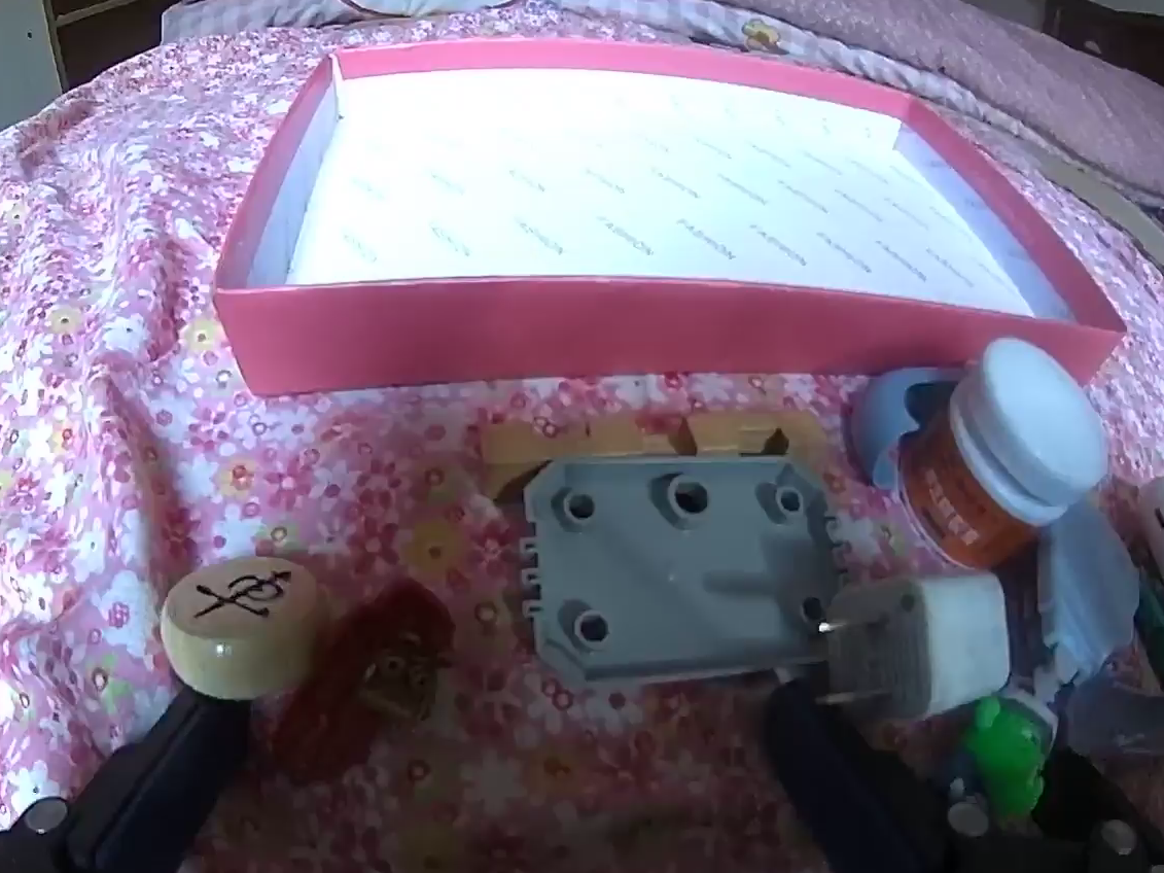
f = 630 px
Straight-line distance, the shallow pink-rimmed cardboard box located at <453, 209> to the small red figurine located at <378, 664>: 14.4 cm.
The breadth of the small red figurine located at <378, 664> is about 1.9 cm.
